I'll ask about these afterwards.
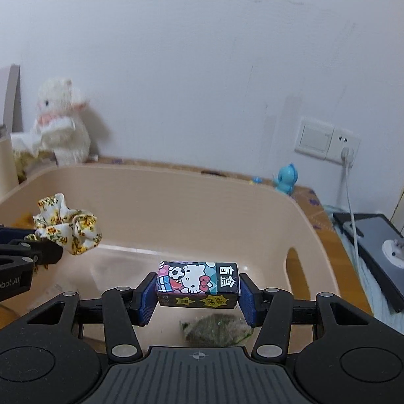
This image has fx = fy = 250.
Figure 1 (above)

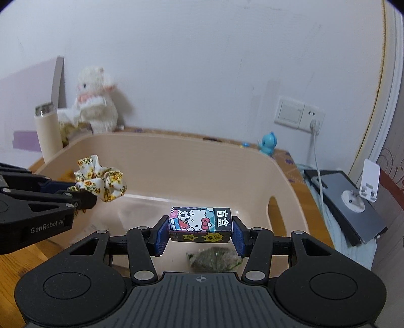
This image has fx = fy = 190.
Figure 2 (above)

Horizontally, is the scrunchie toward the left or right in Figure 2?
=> Left
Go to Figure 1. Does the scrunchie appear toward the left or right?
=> Left
